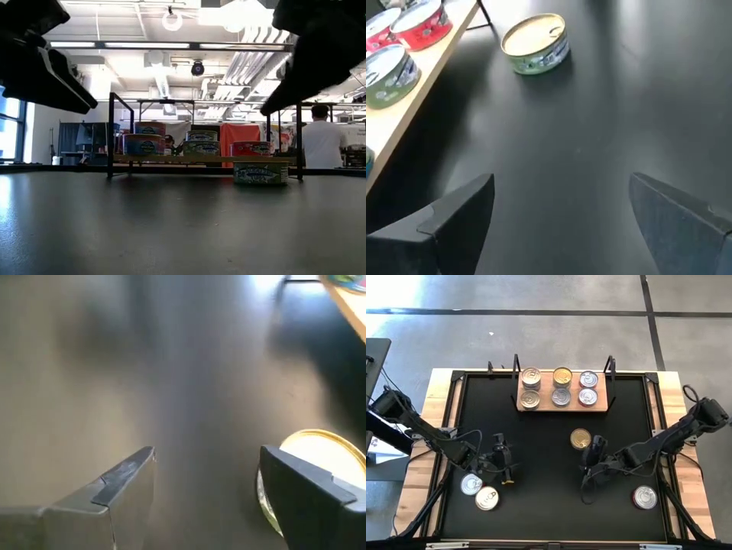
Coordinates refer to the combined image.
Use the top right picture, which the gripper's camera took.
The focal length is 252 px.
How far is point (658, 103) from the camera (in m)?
0.234
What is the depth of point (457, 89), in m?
0.354
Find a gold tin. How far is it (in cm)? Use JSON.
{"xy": [535, 43], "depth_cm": 30.5}
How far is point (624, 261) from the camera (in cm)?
17.0
